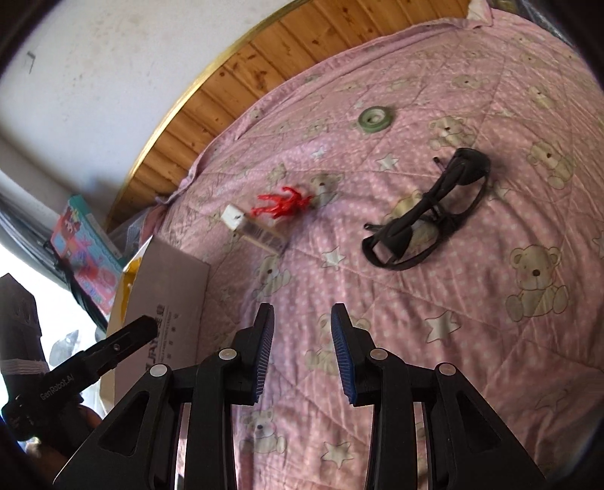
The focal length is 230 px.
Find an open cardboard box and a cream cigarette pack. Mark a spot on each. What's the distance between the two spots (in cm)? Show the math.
Open cardboard box: pixel (166, 290), depth ≈ 30.6 cm
Cream cigarette pack: pixel (253, 230), depth ≈ 25.5 cm
Gap in the image plane ≈ 17.0 cm
Depth gap = 30.6 − 25.5 = 5.1 cm
Total distance = √(gap in the image plane² + depth gap²) = √(17.0² + 5.1²) = 17.7 cm
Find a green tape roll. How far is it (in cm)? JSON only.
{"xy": [374, 118], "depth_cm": 28.2}
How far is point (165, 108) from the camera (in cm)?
51.1
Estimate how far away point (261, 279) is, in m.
0.291
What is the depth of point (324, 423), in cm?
15.7
